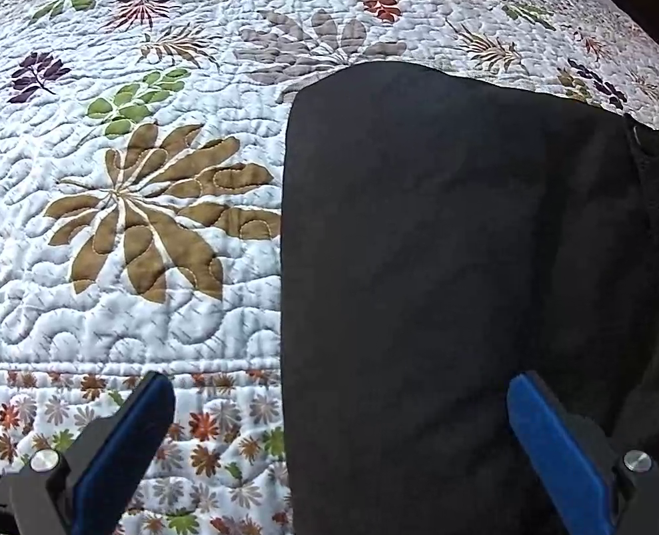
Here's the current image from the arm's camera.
> Give a pixel on the flowered quilt, and its distance along the optical axis in m.
x=71, y=225, 0.202 meters
